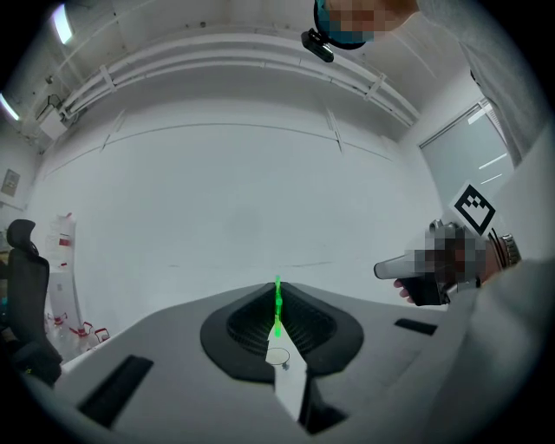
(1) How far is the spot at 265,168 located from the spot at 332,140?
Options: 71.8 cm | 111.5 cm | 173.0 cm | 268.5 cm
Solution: 71.8 cm
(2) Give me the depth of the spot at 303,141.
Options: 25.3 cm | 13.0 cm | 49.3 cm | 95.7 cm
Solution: 95.7 cm
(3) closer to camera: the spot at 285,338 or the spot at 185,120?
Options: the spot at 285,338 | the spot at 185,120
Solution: the spot at 285,338
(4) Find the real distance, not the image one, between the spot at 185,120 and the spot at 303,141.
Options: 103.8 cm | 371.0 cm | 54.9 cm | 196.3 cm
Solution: 103.8 cm
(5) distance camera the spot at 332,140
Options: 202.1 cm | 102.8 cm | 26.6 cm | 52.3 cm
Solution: 102.8 cm
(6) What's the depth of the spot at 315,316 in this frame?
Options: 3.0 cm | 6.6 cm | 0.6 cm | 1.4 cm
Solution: 6.6 cm
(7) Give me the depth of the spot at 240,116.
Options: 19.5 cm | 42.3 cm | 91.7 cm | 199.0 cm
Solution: 91.7 cm
